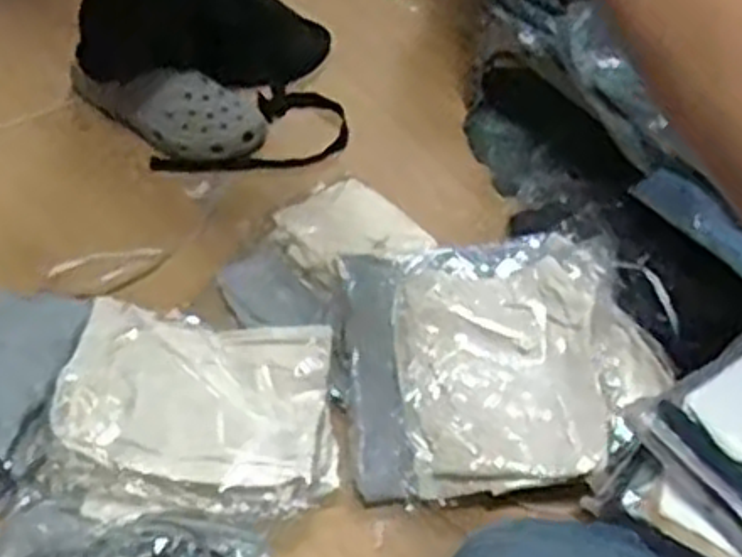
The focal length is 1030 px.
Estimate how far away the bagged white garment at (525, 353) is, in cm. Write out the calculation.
Endpoints: (343, 372), (673, 372)
Actual span: about 33.4 cm
Apparent span = 673 - 343 = 330 px
Distance from the camera = focal length * actual span / apparent span = 1030 * 33.4 / 330 = 104.2 cm
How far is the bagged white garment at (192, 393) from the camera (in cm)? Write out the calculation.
Endpoints: (48, 408), (329, 406)
Actual span: about 26.9 cm
Apparent span = sqrt((329 - 48)^2 + (408 - 406)^2) = 281 px
Distance from the camera = focal length * actual span / apparent span = 1030 * 26.9 / 281 = 98.6 cm
